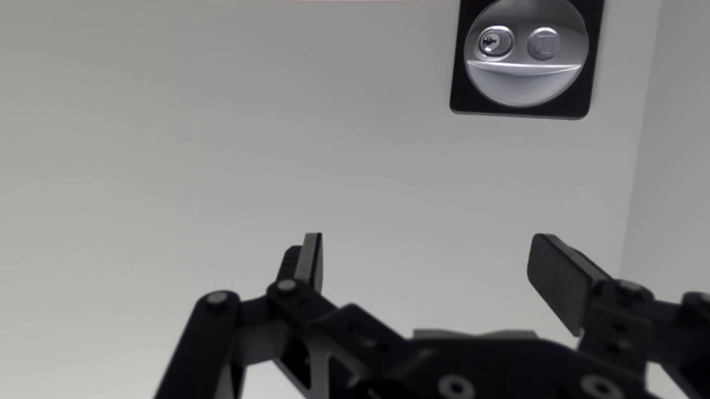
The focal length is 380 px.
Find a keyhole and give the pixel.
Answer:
(491, 43)

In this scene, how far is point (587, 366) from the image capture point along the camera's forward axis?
7.8 cm

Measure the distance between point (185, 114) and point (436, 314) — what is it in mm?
266

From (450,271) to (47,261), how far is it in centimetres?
35.5

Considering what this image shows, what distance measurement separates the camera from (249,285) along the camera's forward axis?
32.8 cm

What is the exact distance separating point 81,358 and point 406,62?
393mm

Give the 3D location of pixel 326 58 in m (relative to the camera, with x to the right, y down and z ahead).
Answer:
(-0.018, -0.109, 0.294)

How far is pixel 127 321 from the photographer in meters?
0.345

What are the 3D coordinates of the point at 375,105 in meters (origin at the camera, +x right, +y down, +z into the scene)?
(0.020, -0.073, 0.296)

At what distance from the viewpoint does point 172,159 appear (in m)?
0.318

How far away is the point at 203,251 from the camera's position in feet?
1.074

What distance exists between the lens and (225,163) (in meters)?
0.314

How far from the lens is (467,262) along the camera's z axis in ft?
1.018

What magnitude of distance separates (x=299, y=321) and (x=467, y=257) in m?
0.239

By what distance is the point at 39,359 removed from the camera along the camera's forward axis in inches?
14.12
